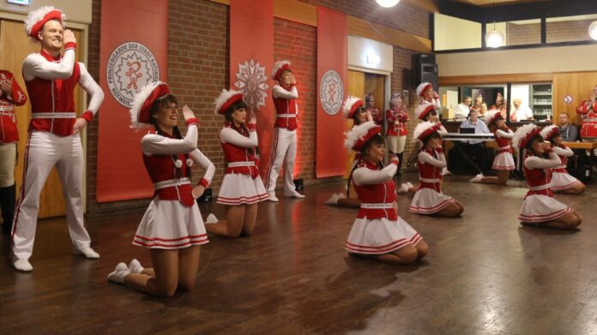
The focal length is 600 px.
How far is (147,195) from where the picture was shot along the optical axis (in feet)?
22.6

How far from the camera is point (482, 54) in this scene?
13.0 metres

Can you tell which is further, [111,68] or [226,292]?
[111,68]

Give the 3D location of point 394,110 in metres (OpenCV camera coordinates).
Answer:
(1.74, -1.04, 10.89)

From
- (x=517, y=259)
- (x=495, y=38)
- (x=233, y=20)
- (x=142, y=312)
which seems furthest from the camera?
(x=495, y=38)

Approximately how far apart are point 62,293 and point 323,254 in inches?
75.0

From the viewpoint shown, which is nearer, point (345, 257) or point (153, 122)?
point (153, 122)

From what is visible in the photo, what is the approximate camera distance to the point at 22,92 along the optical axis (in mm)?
5094

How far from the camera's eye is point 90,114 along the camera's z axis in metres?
4.15

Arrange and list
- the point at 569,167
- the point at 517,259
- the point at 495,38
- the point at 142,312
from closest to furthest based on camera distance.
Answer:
the point at 142,312
the point at 517,259
the point at 569,167
the point at 495,38

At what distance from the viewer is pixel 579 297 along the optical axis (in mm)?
3455

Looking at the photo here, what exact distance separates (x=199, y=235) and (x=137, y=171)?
355 centimetres

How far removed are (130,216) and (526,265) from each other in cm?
394

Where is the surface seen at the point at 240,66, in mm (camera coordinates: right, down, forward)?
(-761, -1331, 7918)

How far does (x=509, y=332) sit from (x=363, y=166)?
186 cm

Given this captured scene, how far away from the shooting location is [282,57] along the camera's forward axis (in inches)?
349

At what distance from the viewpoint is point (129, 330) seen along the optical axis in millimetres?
2854

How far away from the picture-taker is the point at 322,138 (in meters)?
9.66

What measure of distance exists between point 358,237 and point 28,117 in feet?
11.5

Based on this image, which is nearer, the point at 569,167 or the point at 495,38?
the point at 569,167

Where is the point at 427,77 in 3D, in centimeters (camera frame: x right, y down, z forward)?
(268, -187, 1250)

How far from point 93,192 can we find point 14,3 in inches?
78.5

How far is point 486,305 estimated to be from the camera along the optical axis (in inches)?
129
